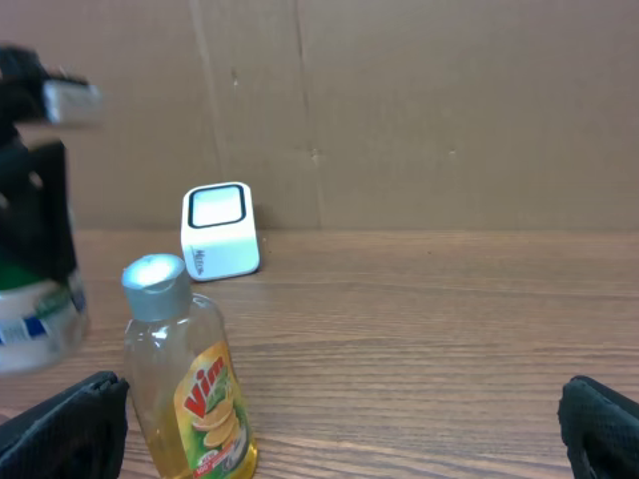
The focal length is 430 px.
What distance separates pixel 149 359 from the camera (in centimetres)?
23.3

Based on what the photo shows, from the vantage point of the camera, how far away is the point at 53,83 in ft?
0.903

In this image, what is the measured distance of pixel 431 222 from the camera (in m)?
0.616

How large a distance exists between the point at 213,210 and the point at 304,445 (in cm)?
33.9

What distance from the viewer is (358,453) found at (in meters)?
0.298

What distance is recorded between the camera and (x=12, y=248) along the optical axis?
9.21 inches

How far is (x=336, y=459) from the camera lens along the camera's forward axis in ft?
0.972

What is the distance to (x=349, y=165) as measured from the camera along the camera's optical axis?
613 millimetres

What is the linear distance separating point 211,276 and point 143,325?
1.040ft

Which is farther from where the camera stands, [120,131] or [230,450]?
[120,131]

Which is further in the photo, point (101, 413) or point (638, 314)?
point (638, 314)

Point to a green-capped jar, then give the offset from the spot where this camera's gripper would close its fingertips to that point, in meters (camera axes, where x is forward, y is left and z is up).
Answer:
(12, 319), offset (0.158, 0.177, -0.010)

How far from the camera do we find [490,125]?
1.767 feet

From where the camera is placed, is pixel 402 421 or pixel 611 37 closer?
pixel 402 421

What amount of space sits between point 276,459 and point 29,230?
8.29 inches

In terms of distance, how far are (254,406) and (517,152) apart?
44.1 cm

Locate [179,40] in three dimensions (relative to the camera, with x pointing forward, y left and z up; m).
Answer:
(0.602, 0.190, 0.272)

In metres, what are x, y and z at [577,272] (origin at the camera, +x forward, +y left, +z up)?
(0.470, -0.296, -0.037)
